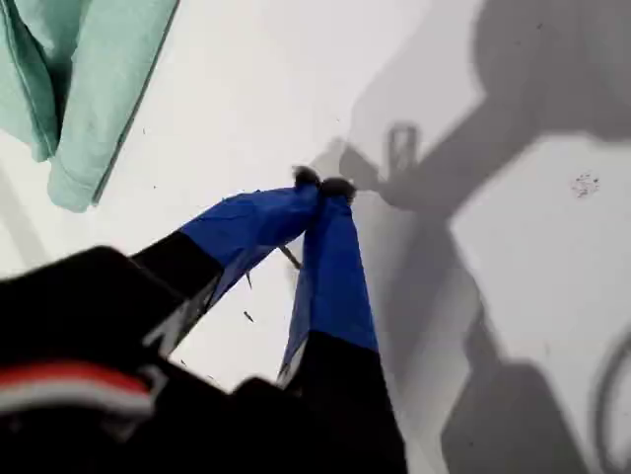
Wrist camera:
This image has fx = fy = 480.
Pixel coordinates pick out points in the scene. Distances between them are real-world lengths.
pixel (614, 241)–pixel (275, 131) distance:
5 in.
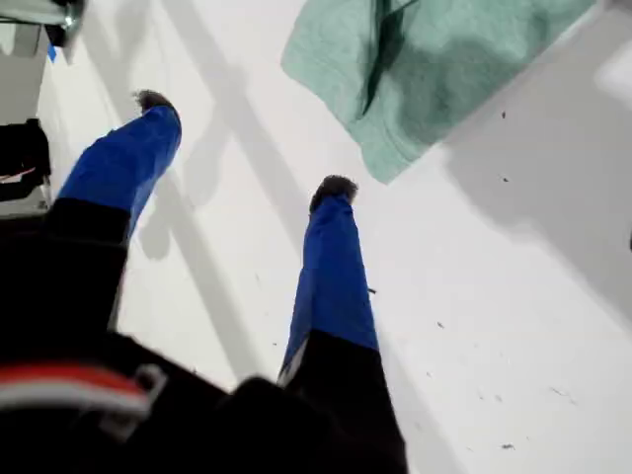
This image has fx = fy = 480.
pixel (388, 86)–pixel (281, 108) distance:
4 in.
